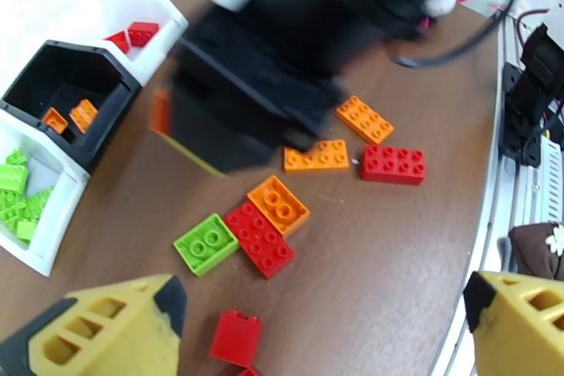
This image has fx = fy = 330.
- lateral correction for the lime green studded brick at <209, 243>: 0.091 metres left.
- the white plastic bin at <52, 168> L-R distance from jaws: 0.300 metres left.
- gripper advance needed to reach the white plastic bin at <52, 168>: 0.170 metres.
